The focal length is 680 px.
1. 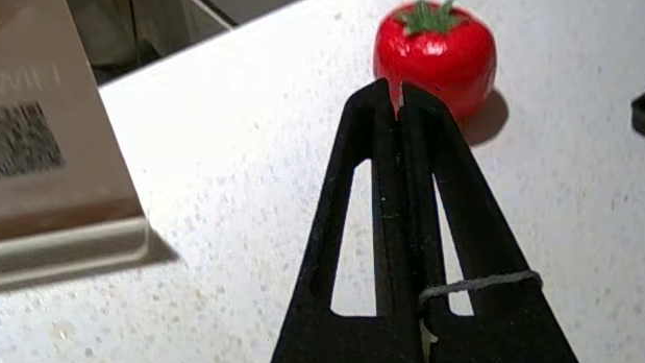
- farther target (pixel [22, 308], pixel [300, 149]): pixel [300, 149]
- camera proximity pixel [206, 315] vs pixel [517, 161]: pixel [206, 315]
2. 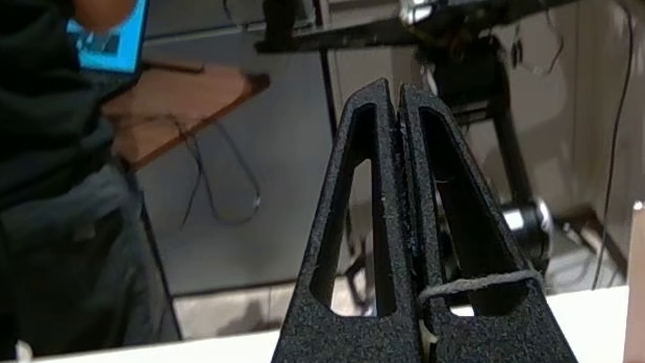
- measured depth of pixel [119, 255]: 0.780 m
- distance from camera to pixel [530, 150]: 1.857 m
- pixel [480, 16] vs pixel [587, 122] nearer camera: pixel [480, 16]
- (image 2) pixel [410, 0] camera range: 1.358 m
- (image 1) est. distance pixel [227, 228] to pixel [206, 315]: 0.056 m
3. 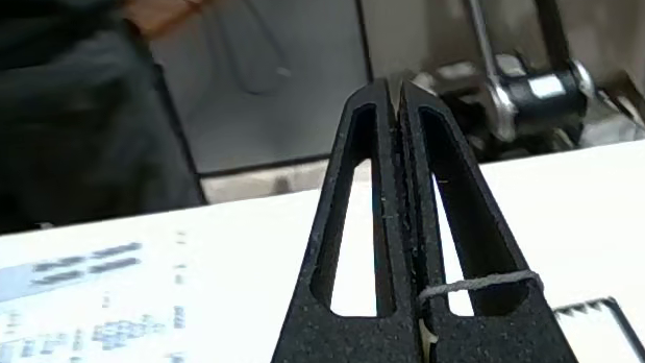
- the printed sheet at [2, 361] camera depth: 0.472 m
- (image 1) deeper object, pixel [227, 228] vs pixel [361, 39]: pixel [361, 39]
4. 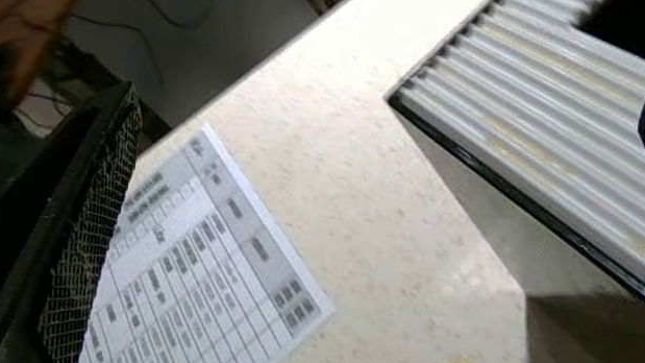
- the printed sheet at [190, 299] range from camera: 0.424 m
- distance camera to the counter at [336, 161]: 0.424 m
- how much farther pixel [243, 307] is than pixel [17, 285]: 0.315 m
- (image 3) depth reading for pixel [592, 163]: 0.518 m
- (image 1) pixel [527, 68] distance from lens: 0.460 m
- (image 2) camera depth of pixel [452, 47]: 1.292 m
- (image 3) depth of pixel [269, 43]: 1.774 m
